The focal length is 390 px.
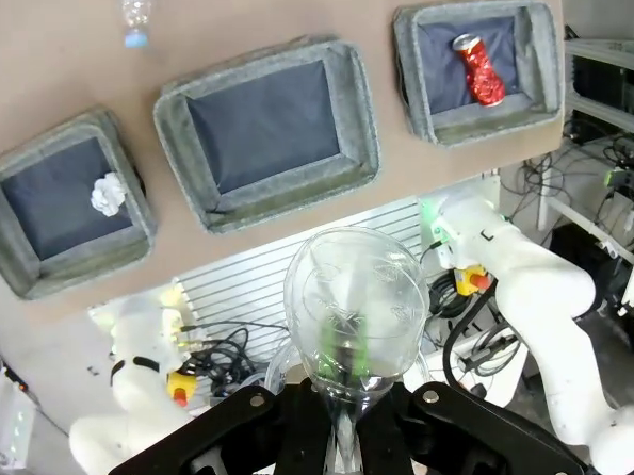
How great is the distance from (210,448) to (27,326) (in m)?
2.129

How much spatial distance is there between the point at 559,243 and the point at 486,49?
80.61 inches

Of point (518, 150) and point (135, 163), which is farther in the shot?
point (518, 150)

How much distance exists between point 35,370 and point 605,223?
12.714 feet

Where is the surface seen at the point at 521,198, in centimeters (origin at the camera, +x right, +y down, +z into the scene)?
(118.6, -22.8, 202.4)

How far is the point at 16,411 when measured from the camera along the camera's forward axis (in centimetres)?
167.0

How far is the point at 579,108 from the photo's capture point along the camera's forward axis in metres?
1.456

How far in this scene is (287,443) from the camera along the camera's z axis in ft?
0.297

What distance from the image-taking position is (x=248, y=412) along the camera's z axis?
9.8 centimetres

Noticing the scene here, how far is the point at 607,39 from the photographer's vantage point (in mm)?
1595

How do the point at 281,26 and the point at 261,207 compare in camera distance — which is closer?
the point at 281,26

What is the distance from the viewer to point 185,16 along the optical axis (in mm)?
454

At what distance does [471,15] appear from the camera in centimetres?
53.2

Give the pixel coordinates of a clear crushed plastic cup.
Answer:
(352,299)

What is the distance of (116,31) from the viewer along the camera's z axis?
434mm

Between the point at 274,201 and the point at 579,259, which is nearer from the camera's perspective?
the point at 274,201

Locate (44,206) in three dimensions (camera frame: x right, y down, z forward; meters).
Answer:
(-0.442, -0.052, 0.516)

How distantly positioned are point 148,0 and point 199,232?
378 millimetres
